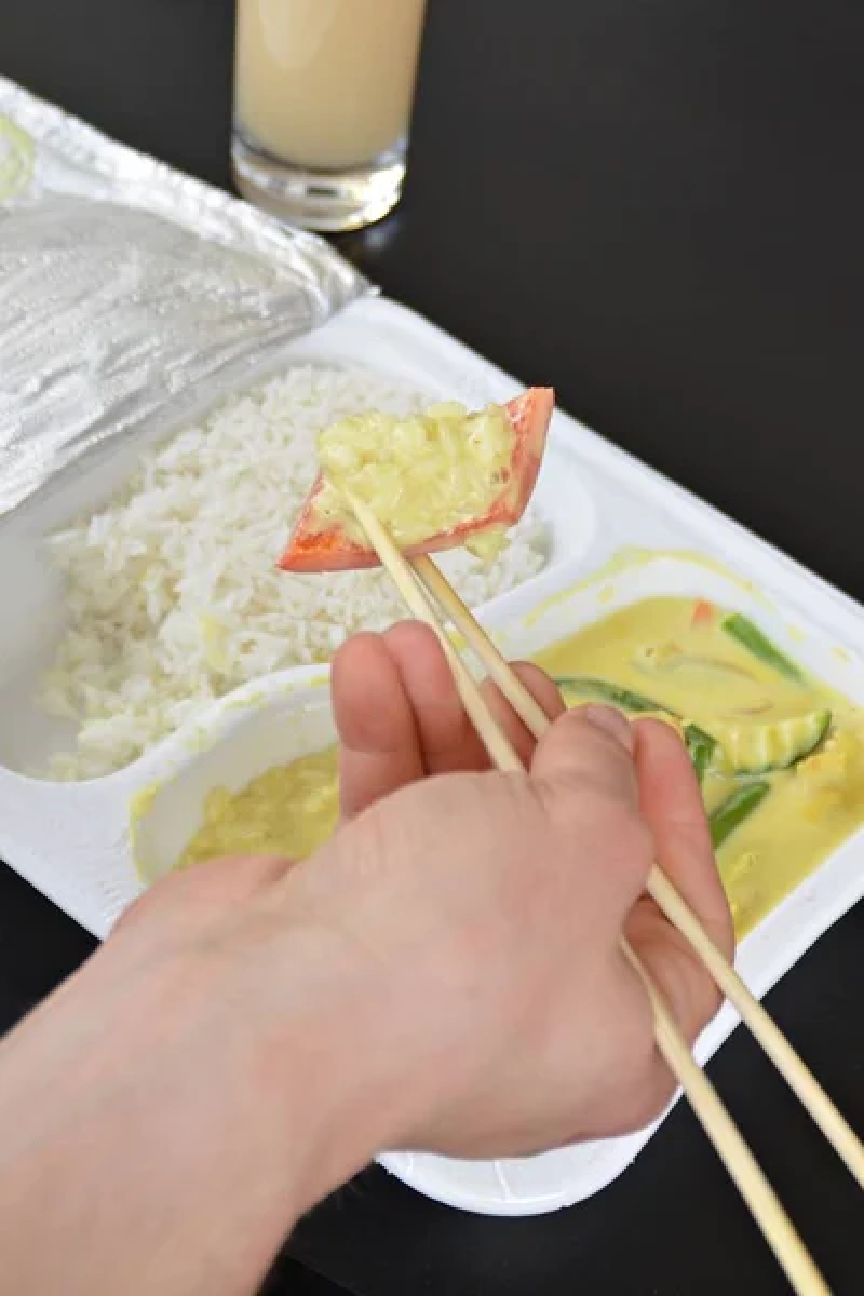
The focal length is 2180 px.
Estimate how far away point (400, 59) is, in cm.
63.4
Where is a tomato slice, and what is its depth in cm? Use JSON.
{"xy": [497, 515], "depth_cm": 45.8}
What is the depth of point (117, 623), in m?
0.564
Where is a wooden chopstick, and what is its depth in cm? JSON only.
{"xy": [664, 1016], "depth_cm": 38.1}
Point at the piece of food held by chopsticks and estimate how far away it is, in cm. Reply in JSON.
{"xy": [422, 482], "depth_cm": 45.3}
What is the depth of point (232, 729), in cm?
52.2
